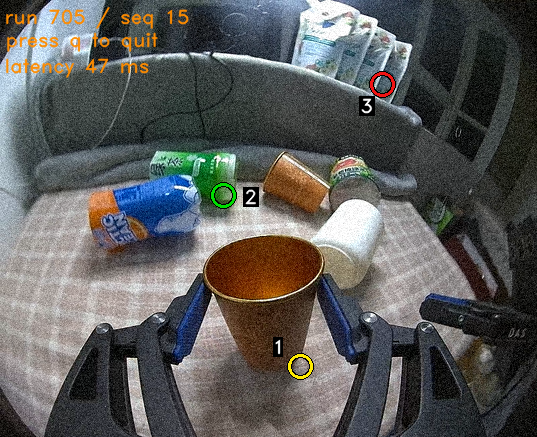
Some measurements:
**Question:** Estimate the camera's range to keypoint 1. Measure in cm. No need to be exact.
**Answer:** 15 cm

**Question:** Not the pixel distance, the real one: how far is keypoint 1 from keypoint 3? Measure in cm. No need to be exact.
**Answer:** 62 cm

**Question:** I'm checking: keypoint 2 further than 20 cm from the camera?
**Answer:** yes

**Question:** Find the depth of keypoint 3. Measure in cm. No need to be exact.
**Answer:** 39 cm

